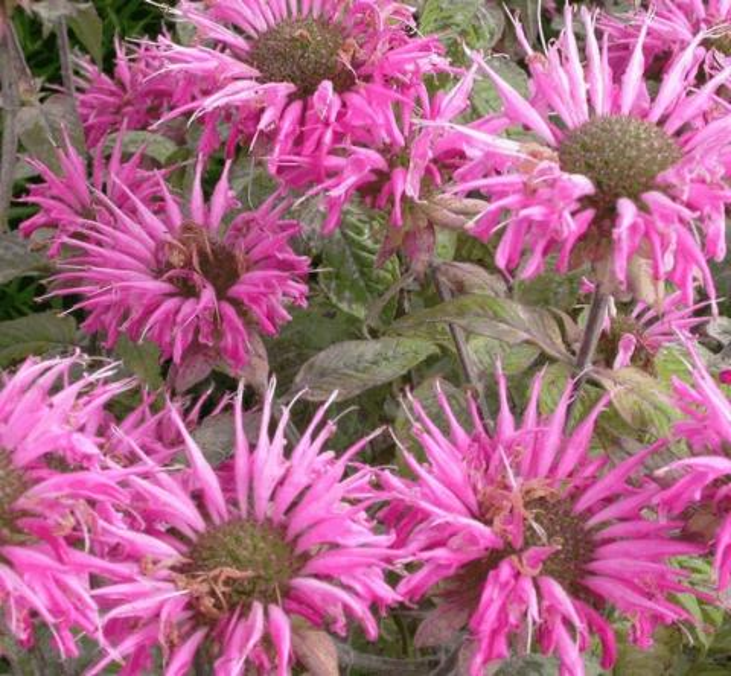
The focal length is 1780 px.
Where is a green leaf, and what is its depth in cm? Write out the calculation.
Pixel: (492, 322)
Opposite edges: (395, 322), (559, 331)
Apparent span = √((559 − 395)² + (331 − 322)²) = 164 px
True span ≈ 3.4 cm
Distance from the camera = focal length × true span ÷ apparent span = 1780 × 3.4 ÷ 164 = 36.9 cm
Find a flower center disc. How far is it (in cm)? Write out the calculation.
Pixel: (619, 157)
Opposite edges: (559, 157), (681, 156)
Apparent span = √((681 − 559)² + (157 − 156)²) = 122 px
True span ≈ 2.4 cm
Distance from the camera = focal length × true span ÷ apparent span = 1780 × 2.4 ÷ 122 = 35.0 cm
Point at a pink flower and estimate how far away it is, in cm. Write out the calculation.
Pixel: (186, 273)
Opposite edges: (61, 267), (302, 279)
Apparent span = √((302 − 61)² + (279 − 267)²) = 241 px
True span ≈ 5.5 cm
Distance from the camera = focal length × true span ÷ apparent span = 1780 × 5.5 ÷ 241 = 40.6 cm
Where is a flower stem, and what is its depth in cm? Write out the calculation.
Pixel: (463, 350)
Opposite edges: (434, 268), (488, 424)
Apparent span = √((488 − 434)² + (424 − 268)²) = 165 px
True span ≈ 3.7 cm
Distance from the camera = focal length × true span ÷ apparent span = 1780 × 3.7 ÷ 165 = 39.9 cm
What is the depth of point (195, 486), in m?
0.35
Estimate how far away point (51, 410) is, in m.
0.33
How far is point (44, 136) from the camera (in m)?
0.46
